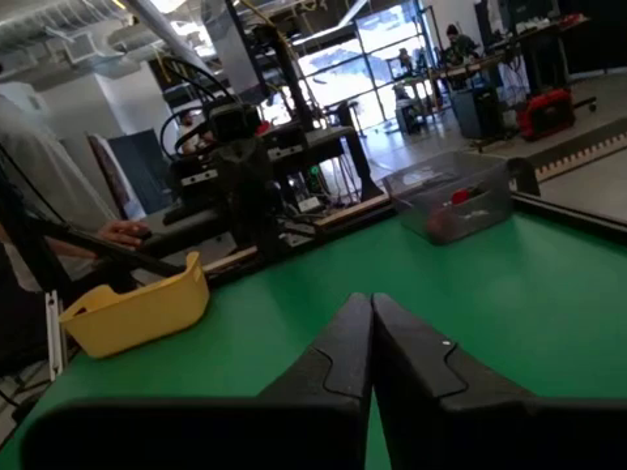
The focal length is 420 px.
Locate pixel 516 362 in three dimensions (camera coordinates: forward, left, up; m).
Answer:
(0.328, -0.160, -0.100)

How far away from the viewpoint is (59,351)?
683 millimetres

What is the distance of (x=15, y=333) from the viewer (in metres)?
3.162

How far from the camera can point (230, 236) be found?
115.8cm

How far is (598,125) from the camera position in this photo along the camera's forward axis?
3.548 metres

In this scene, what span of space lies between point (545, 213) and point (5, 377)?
937 mm

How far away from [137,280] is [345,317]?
0.865 metres

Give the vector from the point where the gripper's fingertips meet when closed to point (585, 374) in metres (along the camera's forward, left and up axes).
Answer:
(0.184, -0.178, -0.080)

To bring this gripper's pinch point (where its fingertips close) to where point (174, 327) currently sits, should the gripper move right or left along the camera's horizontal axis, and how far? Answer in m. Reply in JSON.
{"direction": "left", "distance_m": 0.217}

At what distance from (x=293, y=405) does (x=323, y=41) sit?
5327 millimetres

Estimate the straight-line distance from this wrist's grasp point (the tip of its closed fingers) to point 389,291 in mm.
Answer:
416

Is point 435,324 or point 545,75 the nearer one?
point 435,324

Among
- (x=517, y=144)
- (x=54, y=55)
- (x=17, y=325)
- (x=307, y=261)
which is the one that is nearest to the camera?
(x=307, y=261)

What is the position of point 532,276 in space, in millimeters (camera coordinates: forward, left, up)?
(430, -226, -43)

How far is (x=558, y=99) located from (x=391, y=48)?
1.965 meters

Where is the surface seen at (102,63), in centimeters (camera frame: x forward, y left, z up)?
(493.5, 238.4, 194.6)

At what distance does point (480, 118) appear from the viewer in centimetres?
426.5

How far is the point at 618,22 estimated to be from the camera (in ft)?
12.927

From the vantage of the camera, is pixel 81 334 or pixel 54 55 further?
pixel 54 55

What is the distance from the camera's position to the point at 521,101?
13.607ft

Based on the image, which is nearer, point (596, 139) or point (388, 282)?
point (388, 282)

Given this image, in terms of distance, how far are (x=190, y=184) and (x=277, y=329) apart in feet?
0.755

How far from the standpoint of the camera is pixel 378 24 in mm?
4838

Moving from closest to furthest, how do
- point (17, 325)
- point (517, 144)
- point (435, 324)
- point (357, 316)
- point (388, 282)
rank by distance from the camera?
point (357, 316), point (435, 324), point (388, 282), point (17, 325), point (517, 144)

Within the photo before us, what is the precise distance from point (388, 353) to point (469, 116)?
4.795 metres

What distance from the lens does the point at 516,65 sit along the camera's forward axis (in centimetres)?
417.0

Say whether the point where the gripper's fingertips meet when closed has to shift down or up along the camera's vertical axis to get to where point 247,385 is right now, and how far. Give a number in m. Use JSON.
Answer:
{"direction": "down", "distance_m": 0.136}
